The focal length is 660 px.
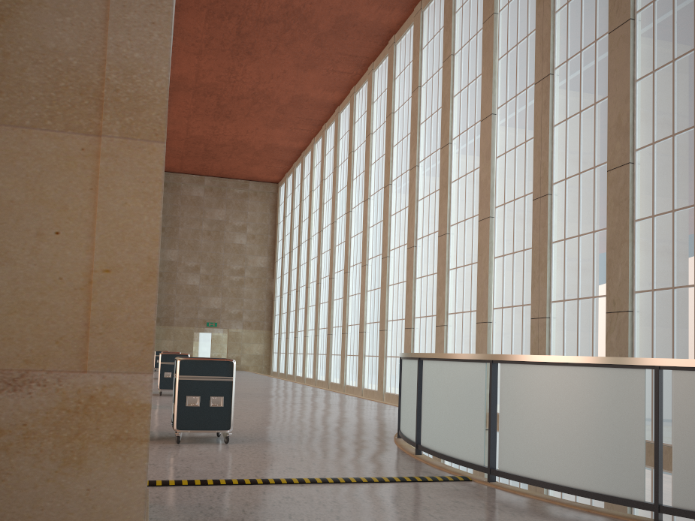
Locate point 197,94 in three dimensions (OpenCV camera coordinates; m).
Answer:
(-9.20, -10.14, 41.55)

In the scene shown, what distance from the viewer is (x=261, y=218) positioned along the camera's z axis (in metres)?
61.3

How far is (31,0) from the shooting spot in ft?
19.3

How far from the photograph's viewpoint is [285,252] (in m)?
57.0

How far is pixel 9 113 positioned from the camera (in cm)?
572

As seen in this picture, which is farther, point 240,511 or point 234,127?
point 234,127

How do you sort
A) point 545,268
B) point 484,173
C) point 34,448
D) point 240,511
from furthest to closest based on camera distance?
point 484,173 → point 545,268 → point 240,511 → point 34,448

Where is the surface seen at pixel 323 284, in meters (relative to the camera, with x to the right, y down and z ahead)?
(-1.58, 1.61, 43.60)

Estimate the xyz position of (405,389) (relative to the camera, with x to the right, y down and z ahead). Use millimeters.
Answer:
(1108, 2466, 12604)

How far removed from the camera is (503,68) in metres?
22.6

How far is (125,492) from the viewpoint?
5543 mm

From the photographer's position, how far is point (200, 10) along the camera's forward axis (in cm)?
3147

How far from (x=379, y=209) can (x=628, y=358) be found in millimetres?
26702

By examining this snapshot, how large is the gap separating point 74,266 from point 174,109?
40640mm

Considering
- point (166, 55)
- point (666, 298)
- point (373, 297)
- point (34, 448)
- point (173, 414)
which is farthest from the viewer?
point (373, 297)

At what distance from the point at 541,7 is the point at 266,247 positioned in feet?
142

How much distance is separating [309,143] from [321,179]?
5659 mm

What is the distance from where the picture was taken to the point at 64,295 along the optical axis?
564cm

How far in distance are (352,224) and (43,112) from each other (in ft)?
107

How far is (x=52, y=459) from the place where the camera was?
5.42m

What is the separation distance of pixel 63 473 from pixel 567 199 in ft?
52.1

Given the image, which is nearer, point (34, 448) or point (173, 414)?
point (34, 448)

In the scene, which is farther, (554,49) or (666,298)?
(554,49)
